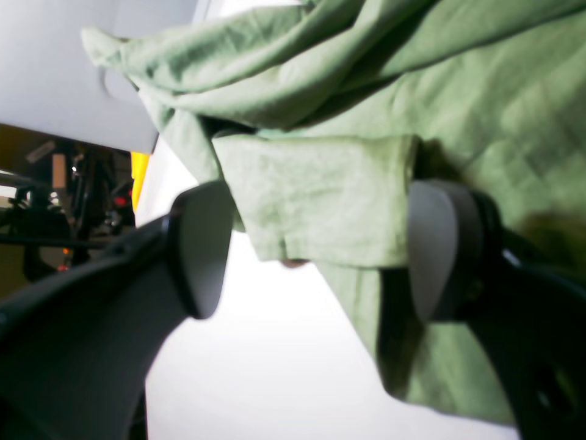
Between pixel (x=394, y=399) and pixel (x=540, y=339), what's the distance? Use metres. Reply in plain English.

About 0.094 m apart.

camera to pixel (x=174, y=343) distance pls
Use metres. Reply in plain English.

Maybe 0.438 m.

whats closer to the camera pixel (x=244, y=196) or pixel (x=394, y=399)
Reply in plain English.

It looks like pixel (x=394, y=399) is nearer.

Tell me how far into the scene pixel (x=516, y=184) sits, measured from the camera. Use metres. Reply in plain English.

Pixel (x=516, y=184) sits about 0.117 m away.

